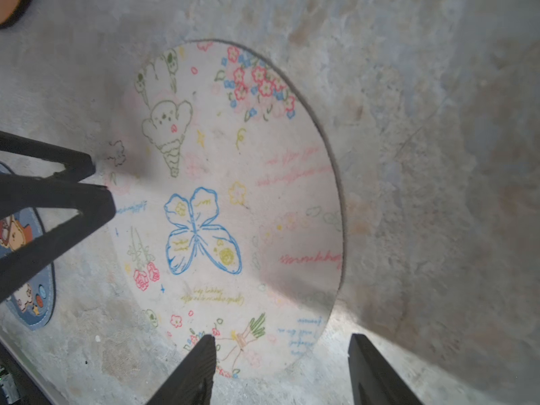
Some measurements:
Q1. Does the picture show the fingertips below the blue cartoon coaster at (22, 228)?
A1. yes

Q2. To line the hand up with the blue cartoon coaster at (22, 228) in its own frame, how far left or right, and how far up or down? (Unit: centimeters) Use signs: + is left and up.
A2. +27.9, -3.3

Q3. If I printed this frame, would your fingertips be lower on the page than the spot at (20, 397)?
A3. no

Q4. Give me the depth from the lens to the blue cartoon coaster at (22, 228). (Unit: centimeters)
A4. 24.2

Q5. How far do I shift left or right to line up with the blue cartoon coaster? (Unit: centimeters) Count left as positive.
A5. +27.9

